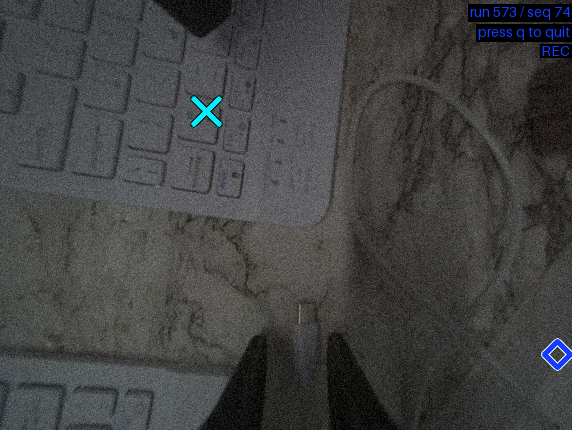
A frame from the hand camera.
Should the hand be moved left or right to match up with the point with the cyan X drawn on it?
left

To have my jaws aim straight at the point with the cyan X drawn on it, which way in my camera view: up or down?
up

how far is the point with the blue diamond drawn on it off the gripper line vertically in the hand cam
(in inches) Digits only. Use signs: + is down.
0.2

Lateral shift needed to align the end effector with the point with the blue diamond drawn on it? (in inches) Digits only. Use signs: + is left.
-4.3

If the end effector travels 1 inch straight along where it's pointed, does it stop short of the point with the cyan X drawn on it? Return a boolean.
True

